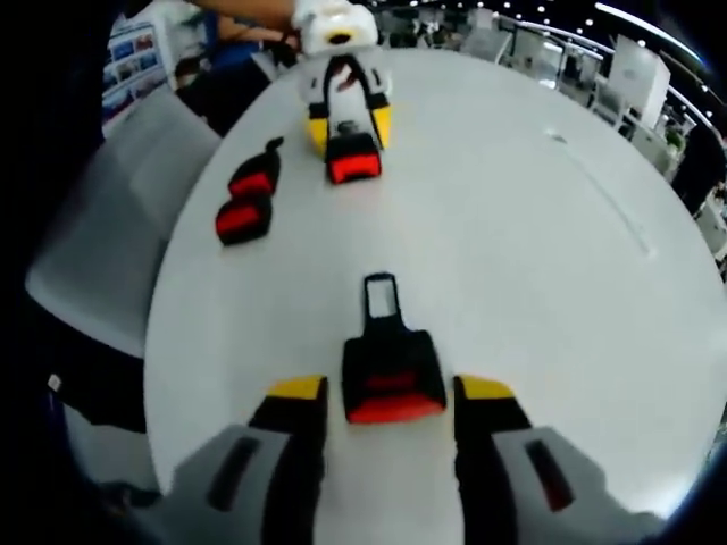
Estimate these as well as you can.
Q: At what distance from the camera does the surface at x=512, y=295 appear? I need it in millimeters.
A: ~148 millimeters.
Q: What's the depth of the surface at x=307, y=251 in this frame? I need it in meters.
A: ~0.182 meters.
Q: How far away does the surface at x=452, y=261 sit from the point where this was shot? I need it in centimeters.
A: ~16.6 centimeters.
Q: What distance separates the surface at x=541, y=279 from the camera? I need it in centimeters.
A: ~15.2 centimeters.
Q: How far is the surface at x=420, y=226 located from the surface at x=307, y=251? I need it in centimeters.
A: ~9.2 centimeters.
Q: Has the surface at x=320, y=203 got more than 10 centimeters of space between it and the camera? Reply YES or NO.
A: YES.
